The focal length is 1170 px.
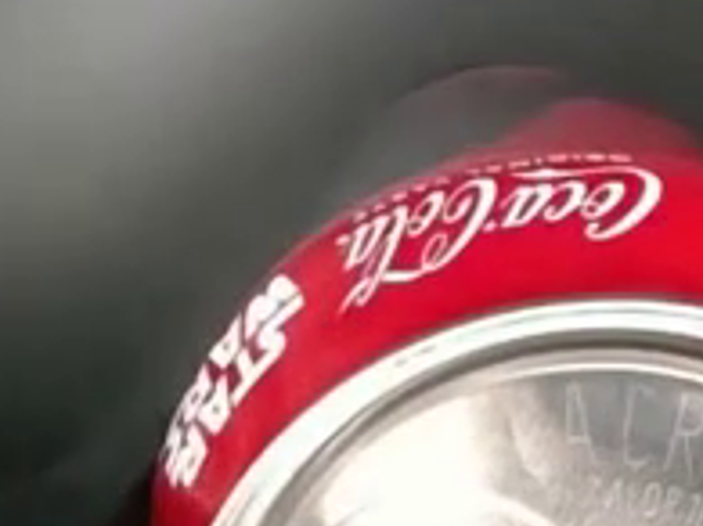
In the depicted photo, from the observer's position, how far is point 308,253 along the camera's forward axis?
0.294 ft

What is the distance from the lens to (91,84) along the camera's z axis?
214 millimetres

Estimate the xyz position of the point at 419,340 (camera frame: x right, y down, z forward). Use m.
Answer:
(0.005, 0.005, 0.077)

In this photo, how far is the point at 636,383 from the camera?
0.08 metres

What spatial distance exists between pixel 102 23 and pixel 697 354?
159 mm

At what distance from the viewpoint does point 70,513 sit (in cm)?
8.1

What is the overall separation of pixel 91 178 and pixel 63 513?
0.471 ft

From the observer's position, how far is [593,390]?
0.08 m

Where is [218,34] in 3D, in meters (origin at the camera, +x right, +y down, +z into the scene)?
(-0.023, -0.041, 0.210)

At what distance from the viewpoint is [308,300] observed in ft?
0.28

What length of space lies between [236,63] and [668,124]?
7.8 cm

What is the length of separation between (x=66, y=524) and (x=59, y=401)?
15.5 centimetres

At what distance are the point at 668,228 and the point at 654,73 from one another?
13.4cm

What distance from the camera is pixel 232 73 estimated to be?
0.695 ft

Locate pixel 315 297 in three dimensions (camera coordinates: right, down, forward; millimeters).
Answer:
(-2, 2, 85)

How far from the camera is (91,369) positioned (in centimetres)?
22.7

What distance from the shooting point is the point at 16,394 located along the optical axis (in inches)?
9.05
